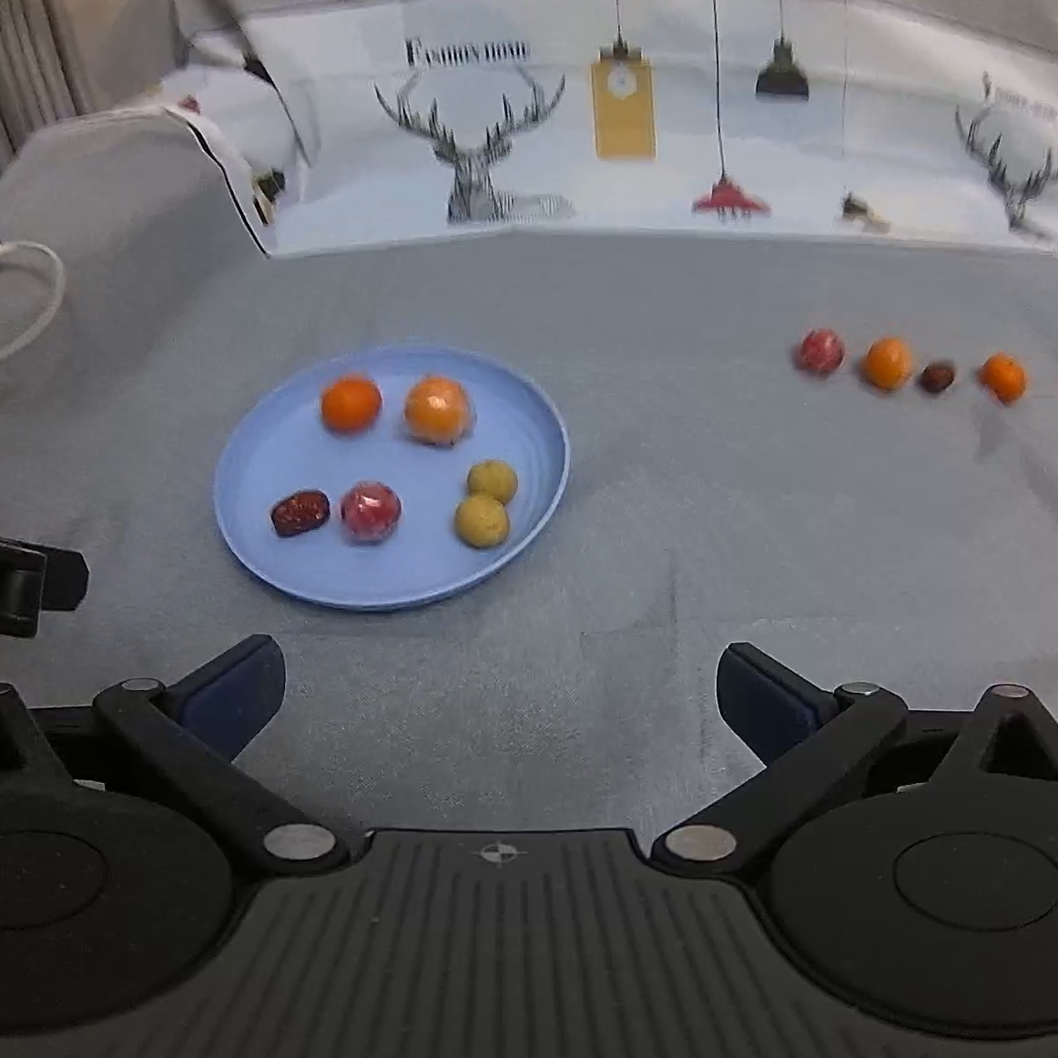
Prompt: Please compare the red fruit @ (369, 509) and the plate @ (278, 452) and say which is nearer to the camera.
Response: The red fruit.

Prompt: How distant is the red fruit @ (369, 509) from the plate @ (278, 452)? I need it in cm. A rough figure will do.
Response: About 9 cm.

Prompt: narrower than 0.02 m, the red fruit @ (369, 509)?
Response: No.

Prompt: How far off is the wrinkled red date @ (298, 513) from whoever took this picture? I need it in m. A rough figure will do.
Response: About 0.36 m.

